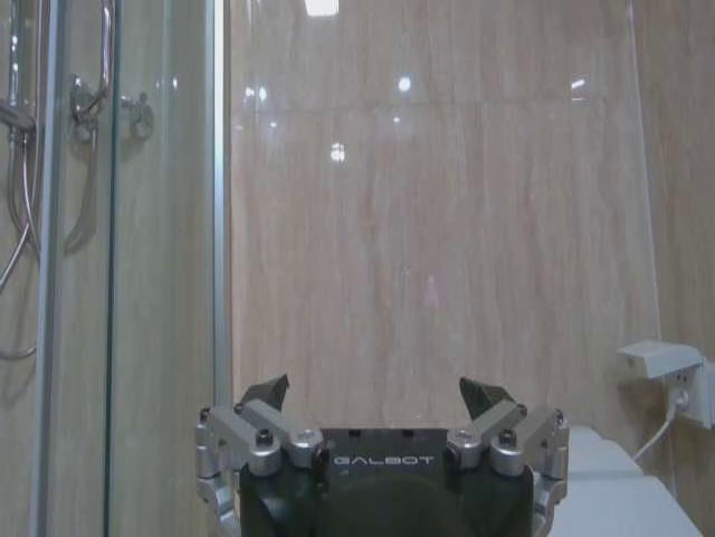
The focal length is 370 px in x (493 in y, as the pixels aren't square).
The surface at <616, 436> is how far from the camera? Roughly 80.7 cm
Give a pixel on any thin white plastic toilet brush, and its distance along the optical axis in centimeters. This photo doesn't show any thin white plastic toilet brush.
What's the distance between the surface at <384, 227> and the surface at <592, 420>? Roughly 58.1 cm
